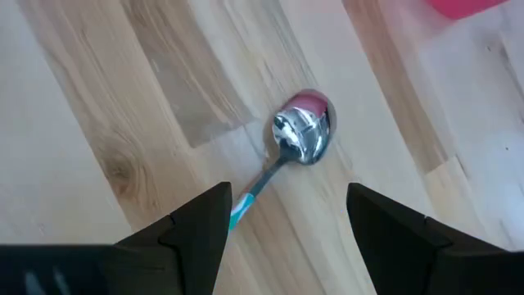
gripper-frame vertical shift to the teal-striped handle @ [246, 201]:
23 millimeters down
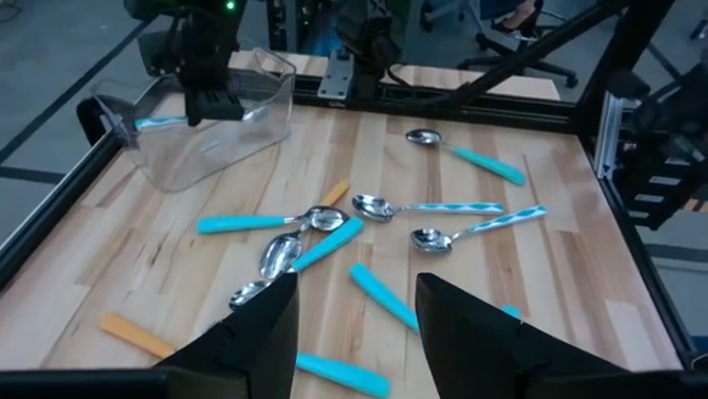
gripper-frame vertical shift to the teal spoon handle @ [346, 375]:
205 millimeters down
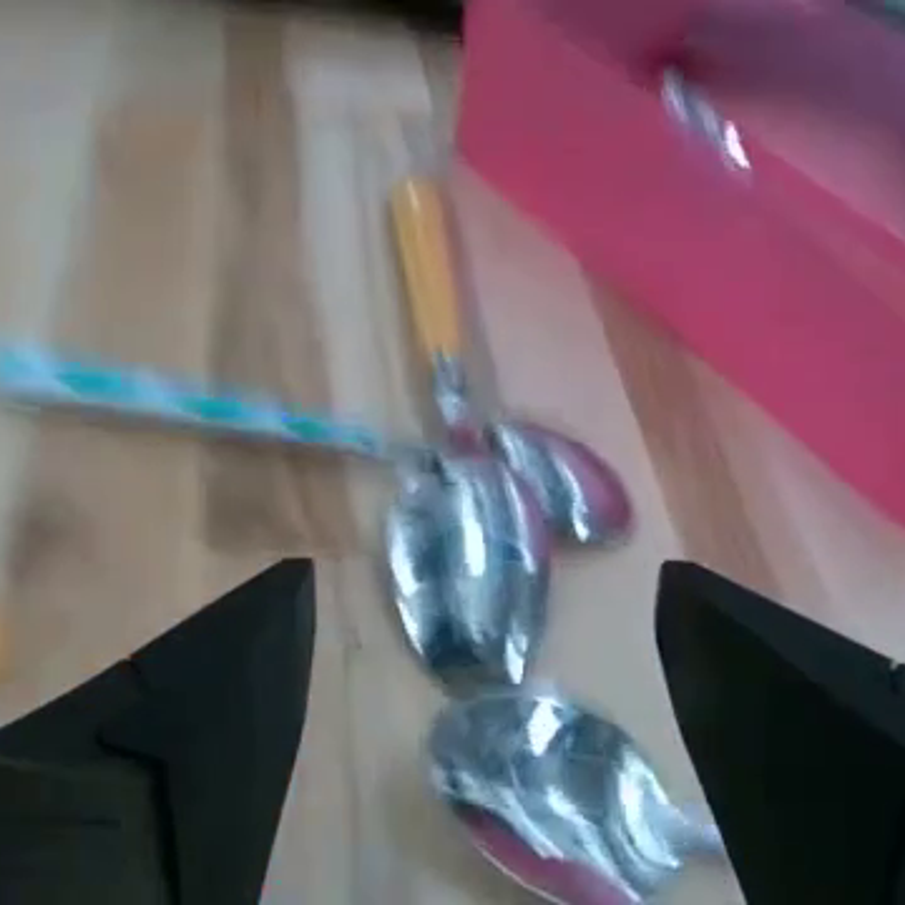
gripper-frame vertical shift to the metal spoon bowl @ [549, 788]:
63 millimeters down
